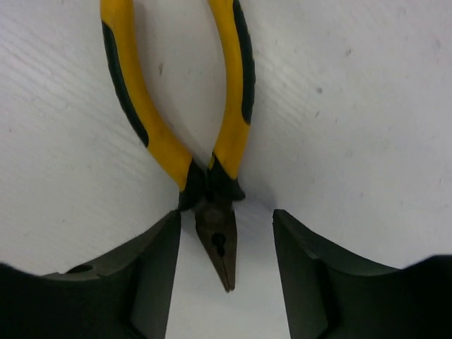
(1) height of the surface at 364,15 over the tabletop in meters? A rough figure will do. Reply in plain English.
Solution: The surface at 364,15 is 0.00 m above the tabletop.
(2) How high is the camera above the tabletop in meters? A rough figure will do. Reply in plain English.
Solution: The lens's height over the tabletop is 0.13 m.
